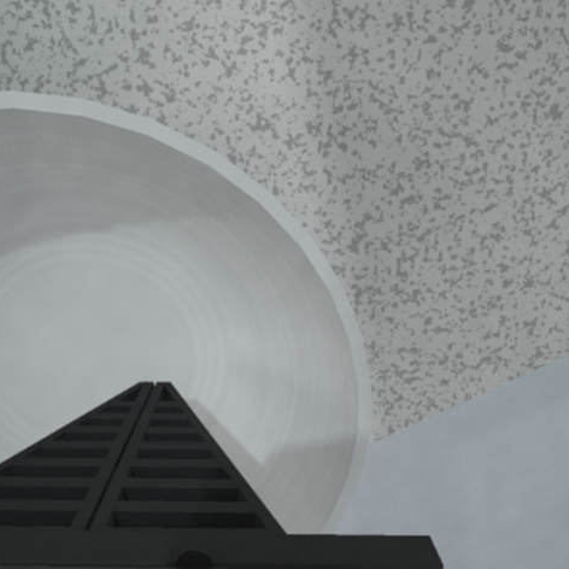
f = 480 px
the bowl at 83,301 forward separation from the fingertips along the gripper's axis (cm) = 1.7
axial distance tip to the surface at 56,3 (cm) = 1.9
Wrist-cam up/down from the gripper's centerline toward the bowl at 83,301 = up
